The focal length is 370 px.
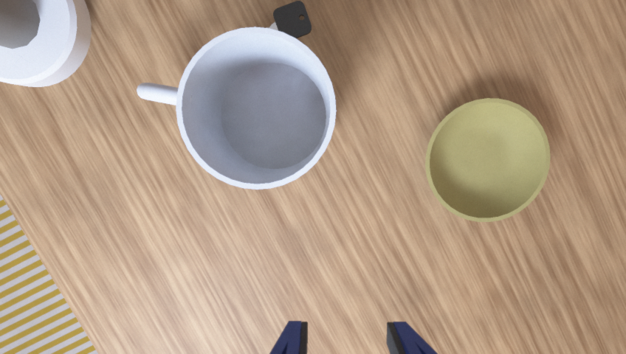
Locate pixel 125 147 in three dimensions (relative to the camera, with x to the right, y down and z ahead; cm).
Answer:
(-14.6, -2.3, 29.0)

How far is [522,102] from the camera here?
0.284 m

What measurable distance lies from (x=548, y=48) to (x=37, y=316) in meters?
1.316

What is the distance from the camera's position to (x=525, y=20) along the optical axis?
0.907ft

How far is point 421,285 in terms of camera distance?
0.301m

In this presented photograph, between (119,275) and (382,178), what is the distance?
22.6 cm

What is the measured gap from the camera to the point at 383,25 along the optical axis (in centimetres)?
27.8

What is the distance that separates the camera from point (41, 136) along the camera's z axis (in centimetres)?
29.0

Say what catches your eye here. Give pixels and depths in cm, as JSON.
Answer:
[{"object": "mug", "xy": [252, 108], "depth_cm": 28.2}, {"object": "bowl", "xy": [487, 160], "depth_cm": 28.5}, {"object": "key", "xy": [291, 20], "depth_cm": 27.5}]

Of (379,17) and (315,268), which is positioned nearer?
(379,17)

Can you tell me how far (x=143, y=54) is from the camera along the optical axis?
28.2cm

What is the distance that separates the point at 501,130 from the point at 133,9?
290 mm

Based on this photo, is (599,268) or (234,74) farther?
(599,268)

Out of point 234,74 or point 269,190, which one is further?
point 269,190

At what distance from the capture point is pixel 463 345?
30.7 cm

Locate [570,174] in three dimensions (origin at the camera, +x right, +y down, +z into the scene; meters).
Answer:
(0.200, -0.002, 0.290)

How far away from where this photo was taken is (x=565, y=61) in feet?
0.918

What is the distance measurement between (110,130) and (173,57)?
75 millimetres
